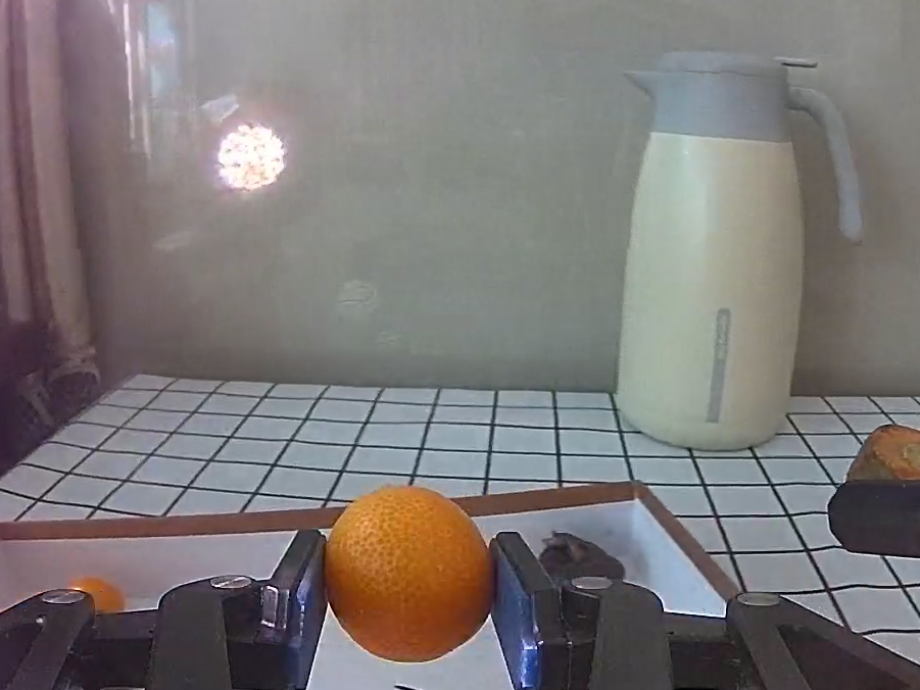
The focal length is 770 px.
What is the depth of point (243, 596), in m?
0.11
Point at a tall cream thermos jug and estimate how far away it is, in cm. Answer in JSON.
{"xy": [714, 257], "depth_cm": 47.0}
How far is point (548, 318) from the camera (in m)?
0.64
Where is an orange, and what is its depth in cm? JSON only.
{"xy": [407, 561], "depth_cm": 13.5}
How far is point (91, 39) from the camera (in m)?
0.63
